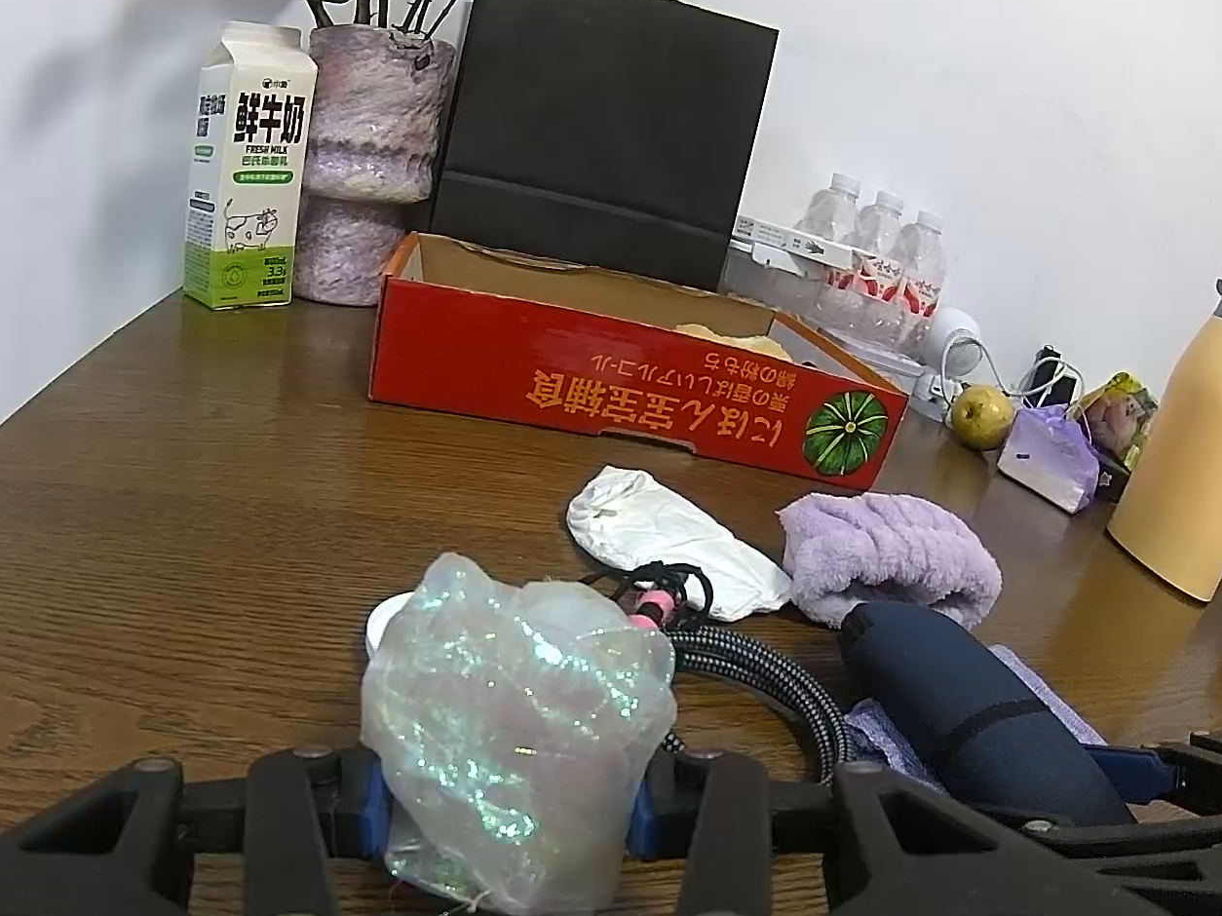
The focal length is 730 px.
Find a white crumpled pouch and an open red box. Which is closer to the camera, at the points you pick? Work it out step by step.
White crumpled pouch: pixel (670, 532), depth ≈ 29.8 cm
Open red box: pixel (612, 391), depth ≈ 39.3 cm
Comparison: 29.8 < 39.3
Answer: white crumpled pouch
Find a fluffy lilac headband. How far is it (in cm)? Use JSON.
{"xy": [890, 556], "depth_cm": 26.0}
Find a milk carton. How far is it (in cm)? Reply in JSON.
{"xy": [247, 171], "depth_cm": 46.7}
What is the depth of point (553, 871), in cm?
11.0
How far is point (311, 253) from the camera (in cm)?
55.6
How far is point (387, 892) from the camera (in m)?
0.141
